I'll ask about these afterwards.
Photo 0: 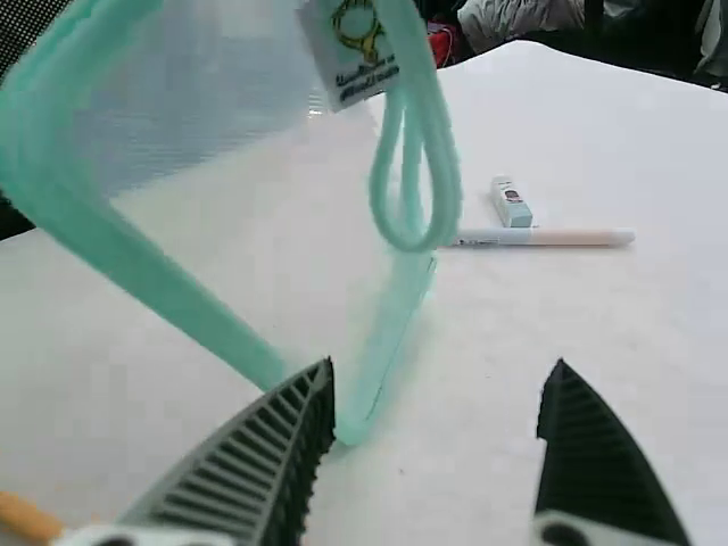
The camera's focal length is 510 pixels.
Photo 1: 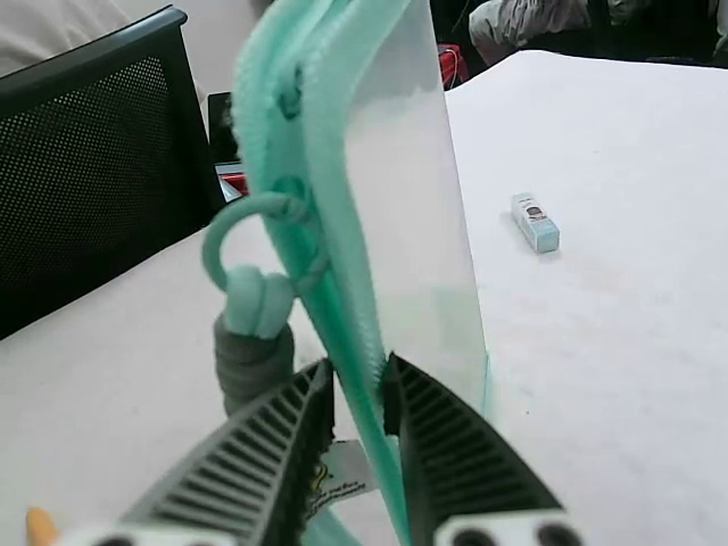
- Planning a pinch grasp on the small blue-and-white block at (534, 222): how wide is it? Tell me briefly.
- Something like 21 millimeters.
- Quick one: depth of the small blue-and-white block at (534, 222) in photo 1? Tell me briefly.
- Somewhere near 376 millimeters.
